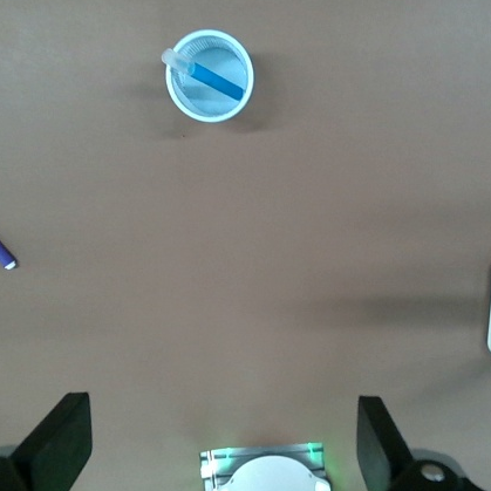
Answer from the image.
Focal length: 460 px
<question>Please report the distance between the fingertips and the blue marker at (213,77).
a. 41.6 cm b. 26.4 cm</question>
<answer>a.</answer>
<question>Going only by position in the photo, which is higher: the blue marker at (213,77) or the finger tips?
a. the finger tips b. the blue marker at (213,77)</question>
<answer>b.</answer>
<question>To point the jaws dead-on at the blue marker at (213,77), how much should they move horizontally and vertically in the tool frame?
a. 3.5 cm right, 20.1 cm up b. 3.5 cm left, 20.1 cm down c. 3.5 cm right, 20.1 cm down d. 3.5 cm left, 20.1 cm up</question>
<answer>d.</answer>
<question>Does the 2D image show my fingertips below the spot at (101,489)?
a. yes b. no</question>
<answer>b.</answer>
